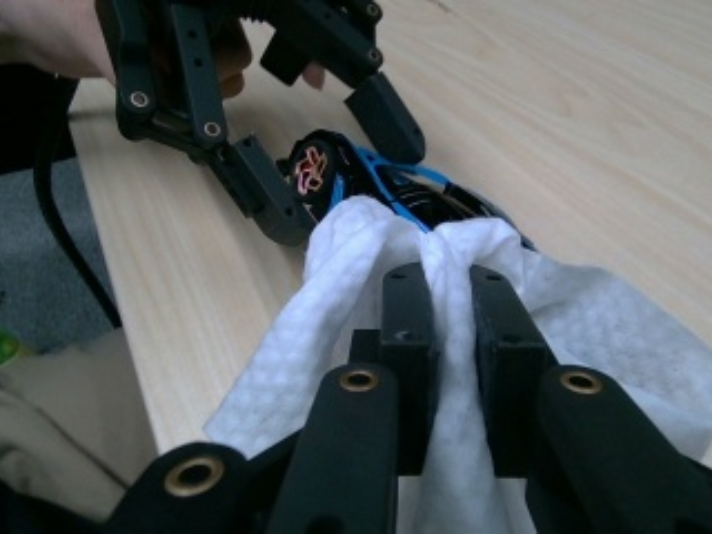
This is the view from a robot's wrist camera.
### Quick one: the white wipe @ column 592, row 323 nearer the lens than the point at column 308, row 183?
yes

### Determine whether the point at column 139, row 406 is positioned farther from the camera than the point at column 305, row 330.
yes

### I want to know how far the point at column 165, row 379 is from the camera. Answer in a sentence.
The point at column 165, row 379 sits about 180 millimetres away.

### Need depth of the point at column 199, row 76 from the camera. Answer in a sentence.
Its depth is about 164 millimetres.

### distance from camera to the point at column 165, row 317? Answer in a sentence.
The camera is 199 millimetres from the point at column 165, row 317.

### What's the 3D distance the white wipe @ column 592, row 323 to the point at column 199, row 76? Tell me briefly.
Just about 144 millimetres.

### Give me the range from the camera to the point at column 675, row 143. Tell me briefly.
Estimated at 224 millimetres.

